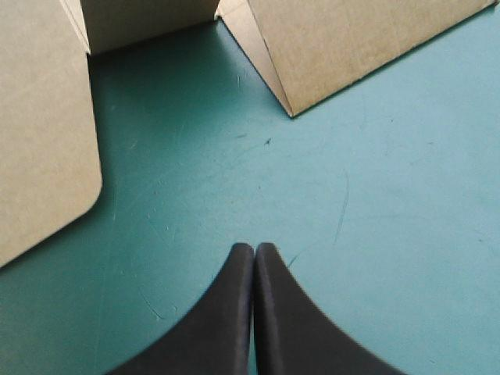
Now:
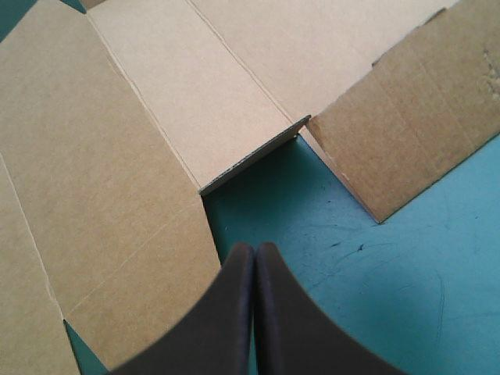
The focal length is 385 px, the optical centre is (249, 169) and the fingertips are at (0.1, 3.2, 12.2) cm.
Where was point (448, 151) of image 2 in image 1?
[374, 45]
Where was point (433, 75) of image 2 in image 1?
out of view
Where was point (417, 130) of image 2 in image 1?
[350, 8]
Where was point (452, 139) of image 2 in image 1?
[381, 32]
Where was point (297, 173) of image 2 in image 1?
[208, 55]
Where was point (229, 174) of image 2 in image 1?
[127, 38]
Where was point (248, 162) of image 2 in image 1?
[154, 27]
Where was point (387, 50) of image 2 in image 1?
out of view
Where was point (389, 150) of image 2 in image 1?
[317, 23]
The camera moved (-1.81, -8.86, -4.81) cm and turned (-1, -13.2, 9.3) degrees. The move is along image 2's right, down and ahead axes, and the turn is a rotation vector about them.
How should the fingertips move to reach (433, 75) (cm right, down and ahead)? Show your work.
Match in image 1: out of view, so can't triangulate
Estimated depth ≈ 29.9 cm
Right of the camera = (x - centre x) · depth / focal length = (433 - 249) · 29.9 / 385 = 14.3 cm
Down from the camera = (y - centre y) · depth / focal length = (75 - 169) · 29.9 / 385 = -7.3 cm
Offset = (right, down, depth) - fingertips = (14.3, -7.3, 29.9) - (0.1, 3.2, 12.2) = (14.2, -10.5, 17.7) cm
If I closed now, would that point be between the fingertips? no
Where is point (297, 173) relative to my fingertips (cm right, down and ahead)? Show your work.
Match in image 1: (208, 55)
Lens distortion: small
Without the rotation = (208, 55) rotated by (1, 13.2, -9.3) degrees = (278, 49)
Disparity in y = 49 - 173 = -124 px
Pixels from centre = 49 - 169 = -120 px
Depth = (focal length · move down - pixels from centre · move ahead) / disparity = (385 · (-8.86) - (-120) · (-4.81)) / (-124) = (-3411.1 - 577.2) / (-124) = -3988.3 / (-124) = 32.2 cm
Right of the camera = (x - centre x) · depth / focal length = (297 - 249) · 32.2 / 385 = 4.0 cm
Down from the camera = (y - centre y) · depth / focal length = (173 - 169) · 32.2 / 385 = 0.3 cm
Offset = (right, down, depth) - fingertips = (4.0, 0.3, 32.2) - (0.1, 3.2, 12.2) = (3.9, -2.9, 20.0) cm
If I closed now, would that point be between the fingertips? no
